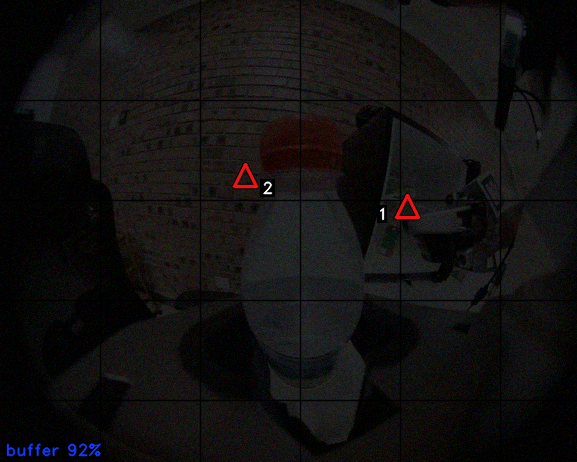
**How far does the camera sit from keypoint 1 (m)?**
0.514 m.

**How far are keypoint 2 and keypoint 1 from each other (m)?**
0.740 m.

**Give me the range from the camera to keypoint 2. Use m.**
0.563 m.

